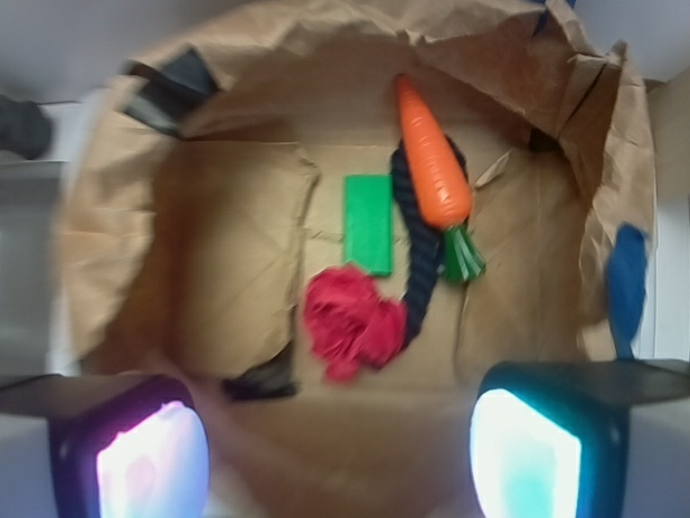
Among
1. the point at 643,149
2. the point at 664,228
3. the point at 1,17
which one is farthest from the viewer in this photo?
the point at 664,228

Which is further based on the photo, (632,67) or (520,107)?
(520,107)

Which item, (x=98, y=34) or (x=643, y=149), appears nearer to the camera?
(x=643, y=149)

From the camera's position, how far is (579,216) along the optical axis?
0.230 metres

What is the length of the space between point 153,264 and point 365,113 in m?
0.170

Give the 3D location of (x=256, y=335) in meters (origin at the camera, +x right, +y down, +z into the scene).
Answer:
(-0.056, 0.049, 0.232)

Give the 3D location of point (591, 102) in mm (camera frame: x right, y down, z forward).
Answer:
(112, -71, 165)

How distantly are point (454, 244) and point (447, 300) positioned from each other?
4.5cm

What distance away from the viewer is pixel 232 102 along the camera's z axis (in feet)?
0.746

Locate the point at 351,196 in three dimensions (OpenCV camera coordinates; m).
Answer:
(0.004, -0.039, 0.231)

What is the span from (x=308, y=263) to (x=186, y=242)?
0.274 feet

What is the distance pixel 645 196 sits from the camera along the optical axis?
5.60 inches

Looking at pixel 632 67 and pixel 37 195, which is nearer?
pixel 632 67

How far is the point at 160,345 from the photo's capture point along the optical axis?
0.234 m

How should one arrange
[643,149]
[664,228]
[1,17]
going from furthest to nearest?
1. [664,228]
2. [1,17]
3. [643,149]

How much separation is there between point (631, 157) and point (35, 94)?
14.86 inches

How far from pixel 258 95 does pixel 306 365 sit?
0.173 meters

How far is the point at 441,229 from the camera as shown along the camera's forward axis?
0.217 meters

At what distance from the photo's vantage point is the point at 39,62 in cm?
21.8

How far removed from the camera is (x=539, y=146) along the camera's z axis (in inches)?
9.46

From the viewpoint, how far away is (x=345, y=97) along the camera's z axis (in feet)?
0.782

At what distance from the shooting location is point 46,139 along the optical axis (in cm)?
26.2

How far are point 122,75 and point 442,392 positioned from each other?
0.239 meters
